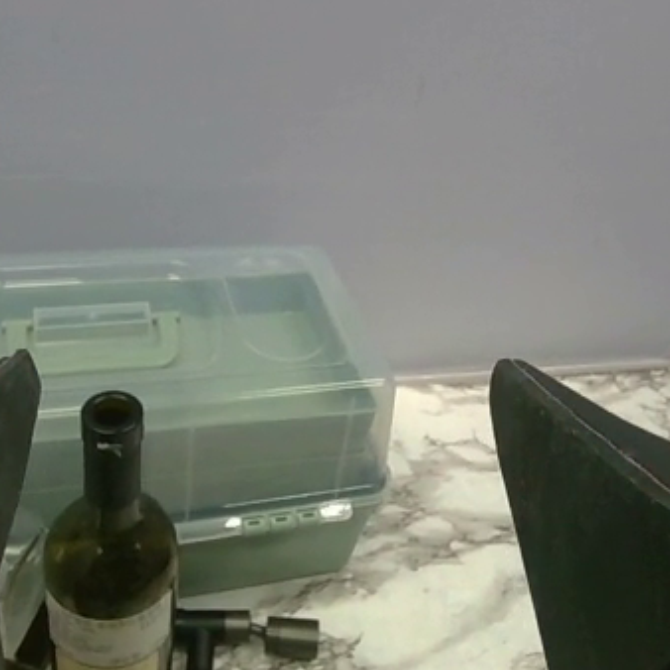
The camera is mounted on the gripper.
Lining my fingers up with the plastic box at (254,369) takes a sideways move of 0.022 m left.
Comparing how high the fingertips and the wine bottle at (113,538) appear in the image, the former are higher.
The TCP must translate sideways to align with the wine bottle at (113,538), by 0.088 m left.
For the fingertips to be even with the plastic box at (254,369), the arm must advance 0.211 m.
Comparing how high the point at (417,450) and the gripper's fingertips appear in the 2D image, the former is lower.
